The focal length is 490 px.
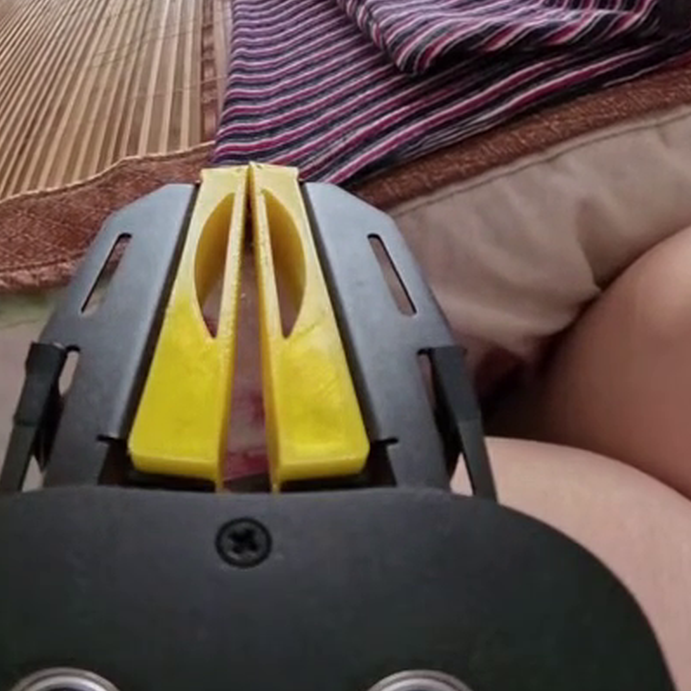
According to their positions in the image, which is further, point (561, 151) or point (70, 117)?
point (70, 117)

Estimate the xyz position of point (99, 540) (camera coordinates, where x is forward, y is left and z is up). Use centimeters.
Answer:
(5.3, 2.7, -2.5)

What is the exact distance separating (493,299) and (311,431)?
0.137 metres

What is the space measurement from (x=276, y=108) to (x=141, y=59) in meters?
0.152

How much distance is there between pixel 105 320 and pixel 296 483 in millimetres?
41

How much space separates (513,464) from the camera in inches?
5.94

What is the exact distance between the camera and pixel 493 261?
0.186 metres

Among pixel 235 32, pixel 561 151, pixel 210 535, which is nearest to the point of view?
pixel 210 535

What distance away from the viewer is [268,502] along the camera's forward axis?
0.198 feet

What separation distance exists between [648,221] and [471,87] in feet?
0.309

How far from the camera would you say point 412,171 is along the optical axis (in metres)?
0.186

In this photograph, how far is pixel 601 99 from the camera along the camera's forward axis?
0.176 meters

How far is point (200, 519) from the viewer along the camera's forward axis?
5.7 cm

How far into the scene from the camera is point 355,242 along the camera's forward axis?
98 mm

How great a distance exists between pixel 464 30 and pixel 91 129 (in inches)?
8.93

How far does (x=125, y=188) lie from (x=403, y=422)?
0.638 feet

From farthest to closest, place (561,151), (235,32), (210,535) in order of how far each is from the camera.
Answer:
1. (235,32)
2. (561,151)
3. (210,535)

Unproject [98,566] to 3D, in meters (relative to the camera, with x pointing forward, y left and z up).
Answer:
(0.051, 0.026, -0.027)

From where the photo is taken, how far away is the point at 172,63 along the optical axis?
10.37 inches

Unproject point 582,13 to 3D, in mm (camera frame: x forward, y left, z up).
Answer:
(179, -119, 139)

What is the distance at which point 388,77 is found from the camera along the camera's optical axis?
0.207m

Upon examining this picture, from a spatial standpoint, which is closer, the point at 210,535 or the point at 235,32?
the point at 210,535
